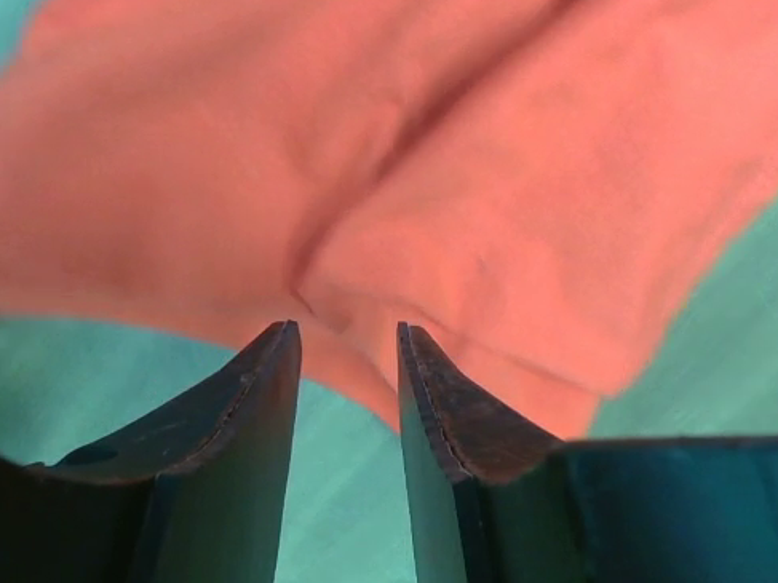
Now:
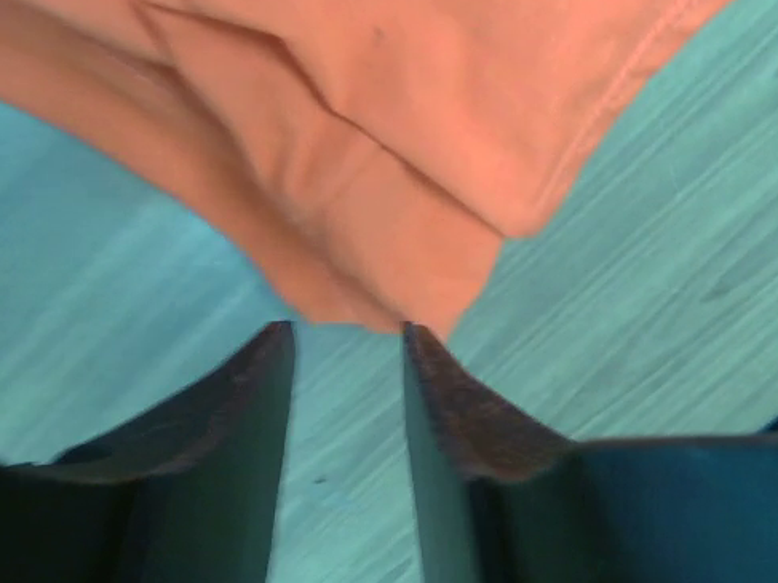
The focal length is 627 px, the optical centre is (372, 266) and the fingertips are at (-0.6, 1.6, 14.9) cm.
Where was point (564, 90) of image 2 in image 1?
[645, 284]
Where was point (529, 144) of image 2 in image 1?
[615, 327]
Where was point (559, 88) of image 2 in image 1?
[640, 284]
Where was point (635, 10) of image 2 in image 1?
[704, 215]
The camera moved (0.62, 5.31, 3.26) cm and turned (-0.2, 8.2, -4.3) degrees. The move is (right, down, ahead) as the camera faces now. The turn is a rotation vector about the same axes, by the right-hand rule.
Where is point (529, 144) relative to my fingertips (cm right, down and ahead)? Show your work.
Same point in image 1: (615, 327)
Lens distortion: small
Without the rotation = (615, 327) rotated by (0.2, -8.2, 4.3) degrees = (512, 336)
Shift in y = 336 − 144 = 192 px
Pixels from centre = 336 − 266 = 70 px
Depth = (focal length × move down − pixels from centre × move ahead) / shift = (627 × 5.31 − 70 × 3.26) / 192 = (3329.37 − 228.2) / 192 = 3101.17 / 192 = 16.2 cm
Right of the camera = (x − centre x) × depth / focal length = (529 − 372) × 16.2 / 627 = 4.1 cm
Down from the camera = (y − centre y) × depth / focal length = (144 − 266) × 16.2 / 627 = -3.2 cm
Offset = (right, down, depth) − fingertips = (4.1, -3.2, 16.2) − (-0.6, 1.6, 14.9) = (4.7, -4.8, 1.3) cm
Between the fingers? no
